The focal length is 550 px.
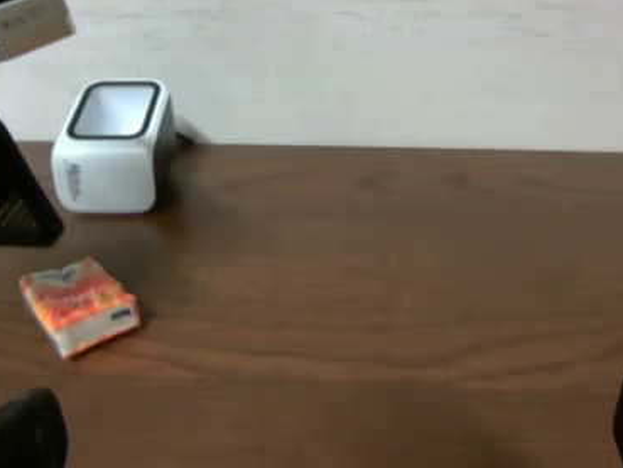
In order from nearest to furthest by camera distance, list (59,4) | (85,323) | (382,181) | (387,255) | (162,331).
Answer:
(59,4), (85,323), (162,331), (387,255), (382,181)

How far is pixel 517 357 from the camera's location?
0.332 metres

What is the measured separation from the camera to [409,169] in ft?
1.827

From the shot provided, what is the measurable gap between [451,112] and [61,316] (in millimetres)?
421

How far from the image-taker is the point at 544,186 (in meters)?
0.520

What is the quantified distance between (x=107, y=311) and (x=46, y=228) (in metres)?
0.077

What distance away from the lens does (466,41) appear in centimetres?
53.2

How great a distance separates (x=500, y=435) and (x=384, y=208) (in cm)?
24.4

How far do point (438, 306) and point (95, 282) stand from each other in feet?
0.744

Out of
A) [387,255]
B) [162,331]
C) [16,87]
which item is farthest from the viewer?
[16,87]

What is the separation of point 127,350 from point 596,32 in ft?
1.655

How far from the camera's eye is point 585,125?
0.569 meters

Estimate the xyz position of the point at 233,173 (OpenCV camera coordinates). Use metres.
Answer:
(-0.078, -0.061, 0.555)

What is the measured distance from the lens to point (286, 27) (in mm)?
538

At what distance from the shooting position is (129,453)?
0.925ft

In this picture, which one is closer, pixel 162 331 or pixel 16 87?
pixel 162 331

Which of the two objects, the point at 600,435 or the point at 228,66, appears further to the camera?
the point at 228,66

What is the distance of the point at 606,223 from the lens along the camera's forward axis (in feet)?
1.513

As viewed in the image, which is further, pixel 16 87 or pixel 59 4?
pixel 16 87

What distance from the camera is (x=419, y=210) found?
48.6 centimetres

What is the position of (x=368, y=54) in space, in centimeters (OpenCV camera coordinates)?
(5.8, -17.9, 54.6)

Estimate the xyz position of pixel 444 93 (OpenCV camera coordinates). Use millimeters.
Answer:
(138, -145, 562)
